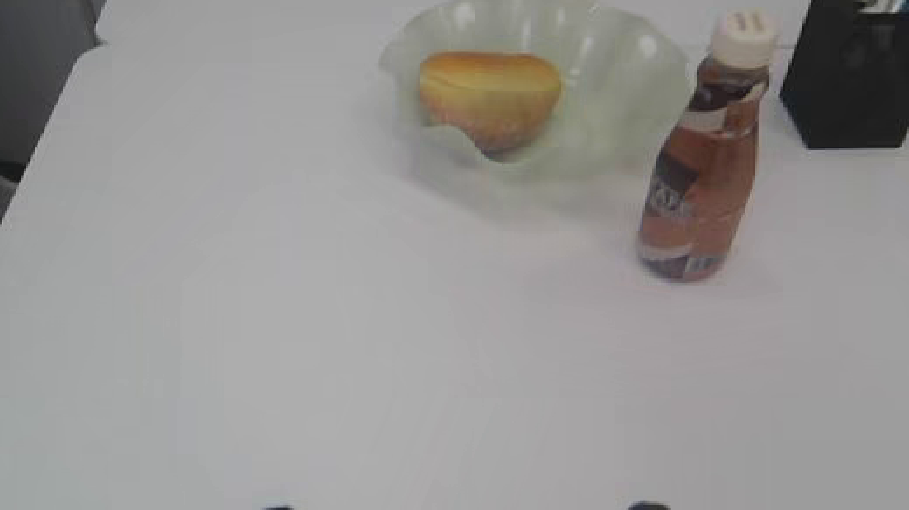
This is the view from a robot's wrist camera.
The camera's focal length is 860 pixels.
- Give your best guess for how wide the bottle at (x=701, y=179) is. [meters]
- 0.047 m
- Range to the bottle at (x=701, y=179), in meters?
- The bottle at (x=701, y=179) sits about 0.467 m away.
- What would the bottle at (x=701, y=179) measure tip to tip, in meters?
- Around 0.160 m long.
